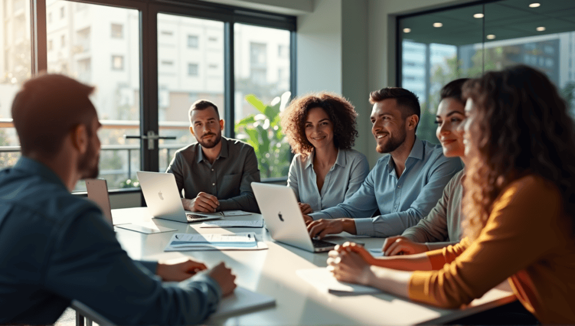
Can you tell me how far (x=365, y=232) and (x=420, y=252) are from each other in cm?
46

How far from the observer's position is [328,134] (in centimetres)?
307

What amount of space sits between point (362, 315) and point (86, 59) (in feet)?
13.8

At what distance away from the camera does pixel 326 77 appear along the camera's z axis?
5477 mm

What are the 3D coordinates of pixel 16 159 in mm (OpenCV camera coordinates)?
(-2256, -30, 4168)

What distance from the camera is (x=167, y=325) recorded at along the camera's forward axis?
1017 mm

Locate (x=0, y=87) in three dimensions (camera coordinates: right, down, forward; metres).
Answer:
(-2.37, -0.62, 4.14)

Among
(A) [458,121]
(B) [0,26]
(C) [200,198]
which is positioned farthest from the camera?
(B) [0,26]

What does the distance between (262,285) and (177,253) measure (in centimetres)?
53

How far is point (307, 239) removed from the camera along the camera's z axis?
72.1 inches

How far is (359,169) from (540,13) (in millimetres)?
2682

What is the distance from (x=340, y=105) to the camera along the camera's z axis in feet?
10.8

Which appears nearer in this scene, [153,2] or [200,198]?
[200,198]

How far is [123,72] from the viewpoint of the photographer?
184 inches

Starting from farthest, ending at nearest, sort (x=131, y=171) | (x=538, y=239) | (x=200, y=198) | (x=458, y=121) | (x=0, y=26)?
(x=131, y=171), (x=0, y=26), (x=200, y=198), (x=458, y=121), (x=538, y=239)

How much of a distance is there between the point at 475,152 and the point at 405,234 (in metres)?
0.74

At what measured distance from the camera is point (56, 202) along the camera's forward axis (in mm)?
986

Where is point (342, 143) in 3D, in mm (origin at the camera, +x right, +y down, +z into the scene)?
(339, -120, 3104)

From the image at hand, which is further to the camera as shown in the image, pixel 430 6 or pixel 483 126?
pixel 430 6

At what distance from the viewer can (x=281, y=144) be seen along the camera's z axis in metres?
5.69

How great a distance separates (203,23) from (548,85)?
441cm

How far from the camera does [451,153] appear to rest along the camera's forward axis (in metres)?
1.90

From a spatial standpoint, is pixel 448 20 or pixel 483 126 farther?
pixel 448 20
